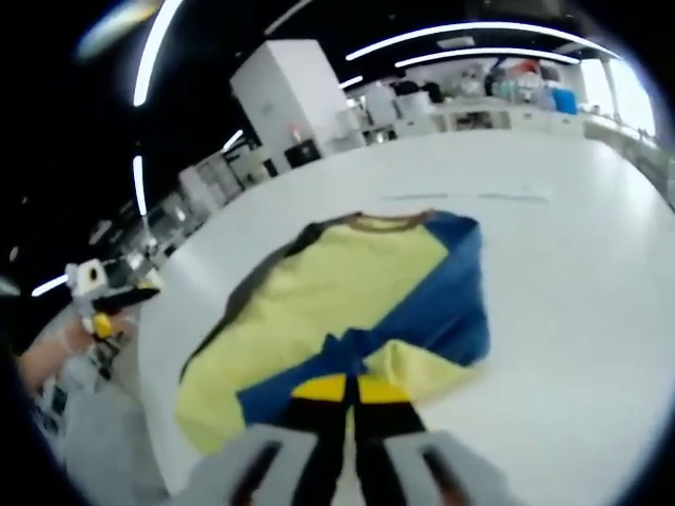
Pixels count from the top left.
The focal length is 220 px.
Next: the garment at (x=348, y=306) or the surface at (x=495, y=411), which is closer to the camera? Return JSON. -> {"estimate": "surface at (x=495, y=411)"}
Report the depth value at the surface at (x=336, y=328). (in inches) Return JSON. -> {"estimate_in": 7.8}
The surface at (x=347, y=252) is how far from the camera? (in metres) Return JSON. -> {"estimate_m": 0.282}
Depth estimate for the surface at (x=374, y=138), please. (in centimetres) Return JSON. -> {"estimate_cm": 278.5}
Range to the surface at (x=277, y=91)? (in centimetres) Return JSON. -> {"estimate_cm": 200.3}
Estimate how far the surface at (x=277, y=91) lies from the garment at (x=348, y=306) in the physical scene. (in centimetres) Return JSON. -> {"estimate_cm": 308.0}
